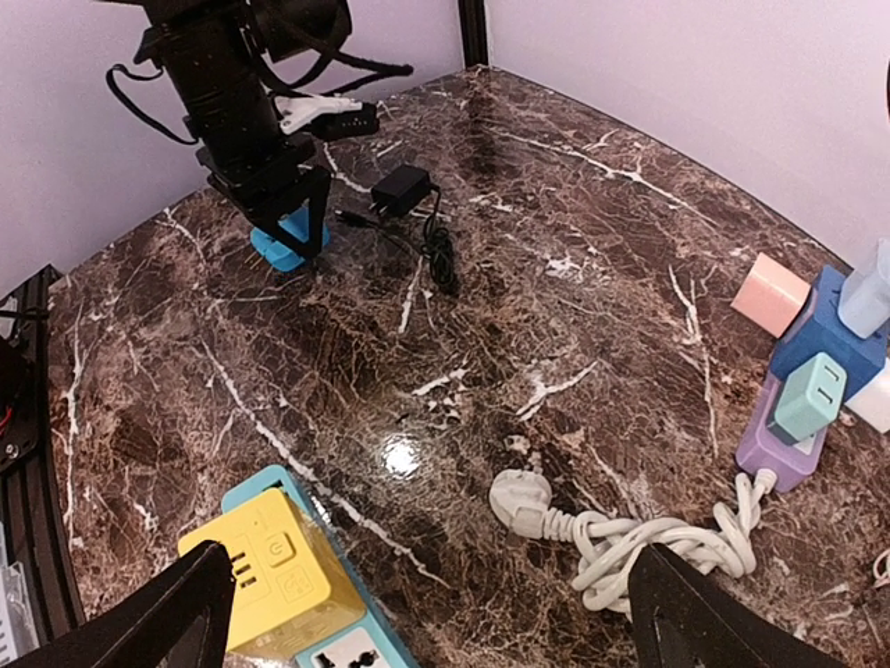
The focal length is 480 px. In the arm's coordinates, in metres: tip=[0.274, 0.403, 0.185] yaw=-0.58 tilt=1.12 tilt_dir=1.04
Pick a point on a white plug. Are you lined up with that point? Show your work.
White plug: at (522, 498)
Going straight down, the gripper lands at: (467, 625)
Error right in the image: about 0.033 m
Error up in the image: about 0.063 m
Image right, in the arm's axes = (cos(yaw), sin(yaw)) = (cos(-0.58), sin(-0.58)) = (0.836, -0.548)
Image up, in the arm's axes = (-sin(yaw), cos(yaw)) = (0.548, 0.836)
Move = error right * image right + error up * image up = 0.033 * (0.836, -0.548) + 0.063 * (0.548, 0.836) = (0.062, 0.035) m
New position = tip + move = (0.274, 0.403) + (0.062, 0.035) = (0.336, 0.438) m
Distance to move = sqrt(0.062^2 + 0.035^2) = 0.071 m
Lined up (within 0.02 m)? 0.071 >= 0.02, so no
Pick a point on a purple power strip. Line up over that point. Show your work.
Purple power strip: at (773, 458)
Going straight down, the gripper lands at: (467, 625)
Error right in the image: about 0.192 m
Error up in the image: about 0.067 m
Image right, in the arm's axes = (cos(yaw), sin(yaw)) = (cos(-0.58), sin(-0.58)) = (0.836, -0.548)
Image up, in the arm's axes = (-sin(yaw), cos(yaw)) = (0.548, 0.836)
Move = error right * image right + error up * image up = 0.192 * (0.836, -0.548) + 0.067 * (0.548, 0.836) = (0.197, -0.049) m
New position = tip + move = (0.274, 0.403) + (0.197, -0.049) = (0.471, 0.354) m
Distance to move = sqrt(0.197^2 + (-0.049)^2) = 0.203 m
Lined up already (within 0.02 m)? 0.203 >= 0.02, so no
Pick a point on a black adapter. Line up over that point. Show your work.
Black adapter: at (406, 185)
Going straight down, the gripper lands at: (467, 625)
Error right in the image: about -0.038 m
Error up in the image: about 0.360 m
Image right, in the arm's axes = (cos(yaw), sin(yaw)) = (cos(-0.58), sin(-0.58)) = (0.836, -0.548)
Image up, in the arm's axes = (-sin(yaw), cos(yaw)) = (0.548, 0.836)
Move = error right * image right + error up * image up = -0.038 * (0.836, -0.548) + 0.360 * (0.548, 0.836) = (0.166, 0.322) m
New position = tip + move = (0.274, 0.403) + (0.166, 0.322) = (0.440, 0.725) m
Distance to move = sqrt(0.166^2 + 0.322^2) = 0.362 m
Lined up already (within 0.02 m)? 0.362 >= 0.02, so no
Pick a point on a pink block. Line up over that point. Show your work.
Pink block: at (769, 294)
Going straight down, the gripper lands at: (467, 625)
Error right in the image: about 0.205 m
Error up in the image: about 0.157 m
Image right, in the arm's axes = (cos(yaw), sin(yaw)) = (cos(-0.58), sin(-0.58)) = (0.836, -0.548)
Image up, in the arm's axes = (-sin(yaw), cos(yaw)) = (0.548, 0.836)
Move = error right * image right + error up * image up = 0.205 * (0.836, -0.548) + 0.157 * (0.548, 0.836) = (0.257, 0.019) m
New position = tip + move = (0.274, 0.403) + (0.257, 0.019) = (0.531, 0.422) m
Distance to move = sqrt(0.257^2 + 0.019^2) = 0.258 m
Lined up already (within 0.02 m)? 0.258 >= 0.02, so no
